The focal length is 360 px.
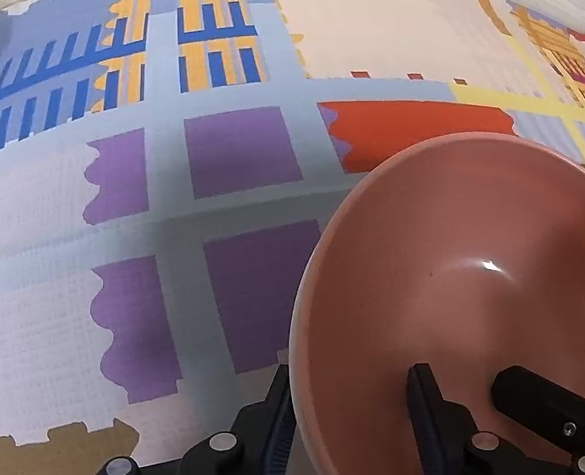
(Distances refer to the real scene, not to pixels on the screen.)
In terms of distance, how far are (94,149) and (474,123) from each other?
27.1cm

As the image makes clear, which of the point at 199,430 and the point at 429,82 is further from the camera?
the point at 429,82

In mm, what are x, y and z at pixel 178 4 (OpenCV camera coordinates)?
(-107, -203, 256)

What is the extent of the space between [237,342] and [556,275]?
0.143 meters

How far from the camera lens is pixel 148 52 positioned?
22.9cm

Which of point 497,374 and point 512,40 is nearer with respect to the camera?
point 497,374

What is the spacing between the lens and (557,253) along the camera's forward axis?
0.363ft

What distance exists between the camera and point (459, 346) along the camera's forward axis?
118mm

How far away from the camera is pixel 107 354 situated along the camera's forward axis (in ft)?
0.493

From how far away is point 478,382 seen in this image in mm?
114

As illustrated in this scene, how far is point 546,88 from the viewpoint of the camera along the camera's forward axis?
0.310 meters

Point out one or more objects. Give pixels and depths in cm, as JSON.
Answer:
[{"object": "colourful mat", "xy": [65, 296], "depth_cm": 15.7}, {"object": "pink bowl", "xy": [487, 285], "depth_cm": 12.3}]

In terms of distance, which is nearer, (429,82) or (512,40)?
(429,82)

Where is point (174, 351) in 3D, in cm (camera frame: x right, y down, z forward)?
(-5.7, 5.1, 15.6)

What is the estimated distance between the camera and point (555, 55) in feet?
1.192

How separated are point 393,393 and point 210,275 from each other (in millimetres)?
104

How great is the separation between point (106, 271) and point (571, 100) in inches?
19.25

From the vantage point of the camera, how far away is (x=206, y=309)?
0.166m
